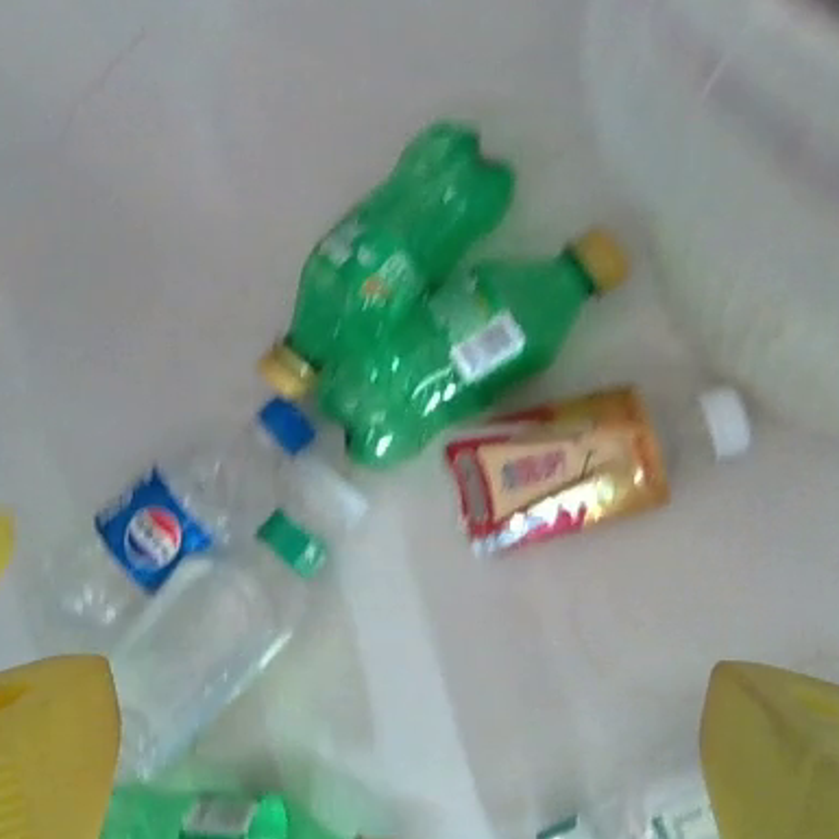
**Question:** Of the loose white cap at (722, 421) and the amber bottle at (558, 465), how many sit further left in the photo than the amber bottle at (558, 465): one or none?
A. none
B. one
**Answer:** A. none

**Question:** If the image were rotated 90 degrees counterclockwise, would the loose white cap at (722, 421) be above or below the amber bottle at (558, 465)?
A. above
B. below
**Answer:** A. above

